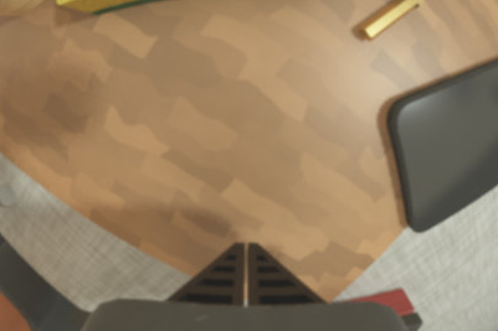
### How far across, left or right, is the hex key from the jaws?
Right: 0.060 m

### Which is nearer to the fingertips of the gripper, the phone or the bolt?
The phone

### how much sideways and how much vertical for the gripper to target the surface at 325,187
Right: 0.036 m, up: 0.026 m

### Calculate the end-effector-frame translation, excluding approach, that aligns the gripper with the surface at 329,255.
Right: 0.044 m, down: 0.015 m

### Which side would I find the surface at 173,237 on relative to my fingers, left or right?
Left

